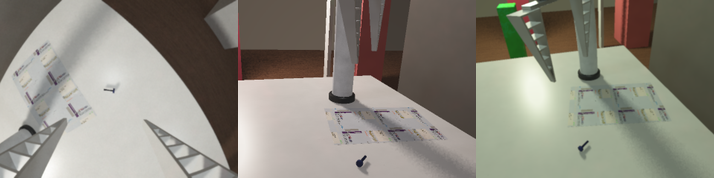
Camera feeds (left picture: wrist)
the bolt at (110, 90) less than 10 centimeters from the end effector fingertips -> nope
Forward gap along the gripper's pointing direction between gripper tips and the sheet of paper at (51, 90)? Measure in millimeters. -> 234 millimeters
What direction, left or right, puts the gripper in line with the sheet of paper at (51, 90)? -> left
